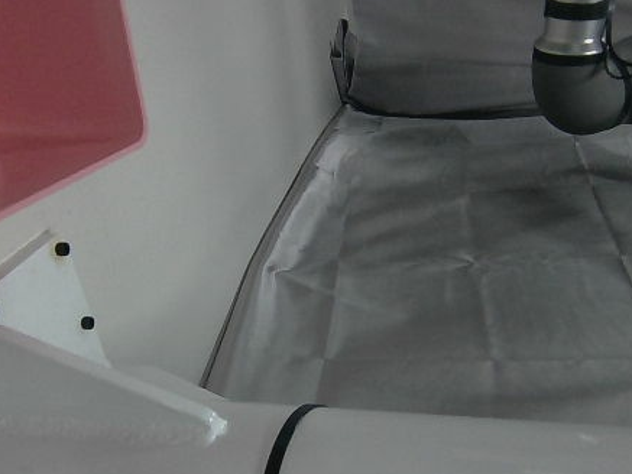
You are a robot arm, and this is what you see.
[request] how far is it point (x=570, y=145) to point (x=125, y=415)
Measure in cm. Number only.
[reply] 107.1
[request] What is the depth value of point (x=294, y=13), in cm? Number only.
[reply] 104.0
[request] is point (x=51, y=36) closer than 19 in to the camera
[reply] yep
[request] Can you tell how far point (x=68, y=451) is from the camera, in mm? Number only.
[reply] 346
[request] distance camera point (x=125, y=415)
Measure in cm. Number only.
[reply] 34.4
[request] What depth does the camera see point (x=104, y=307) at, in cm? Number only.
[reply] 52.4
